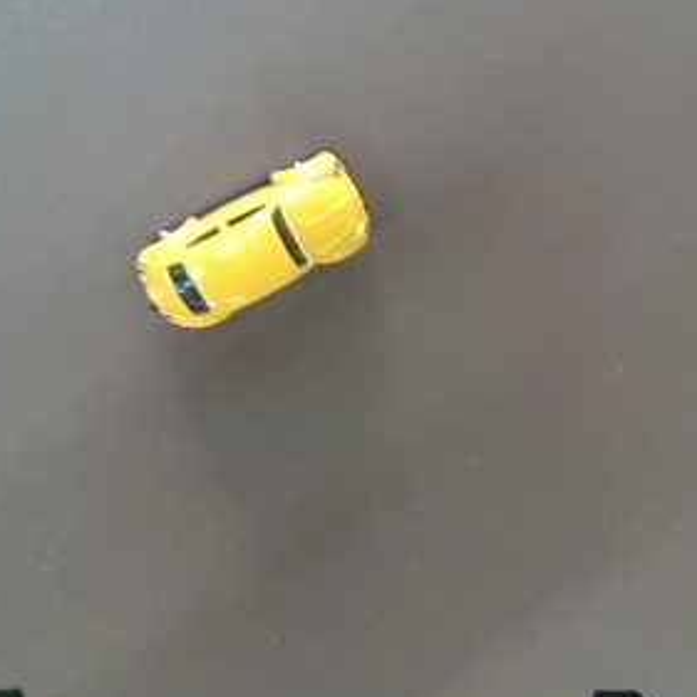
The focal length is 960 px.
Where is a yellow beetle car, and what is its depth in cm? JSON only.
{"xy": [296, 221], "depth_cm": 42.2}
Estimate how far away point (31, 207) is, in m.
0.428
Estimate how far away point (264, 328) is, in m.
0.466
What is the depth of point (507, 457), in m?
0.512
